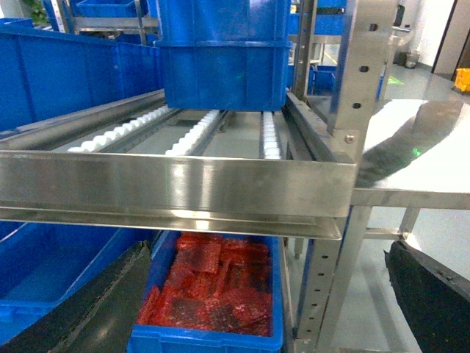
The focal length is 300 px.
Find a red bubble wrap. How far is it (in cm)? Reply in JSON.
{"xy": [149, 308], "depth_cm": 68.9}
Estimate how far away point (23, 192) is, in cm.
36.2
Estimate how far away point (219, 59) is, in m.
0.737
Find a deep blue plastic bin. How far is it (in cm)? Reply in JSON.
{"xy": [209, 75], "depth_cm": 75.8}
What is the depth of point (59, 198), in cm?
36.3
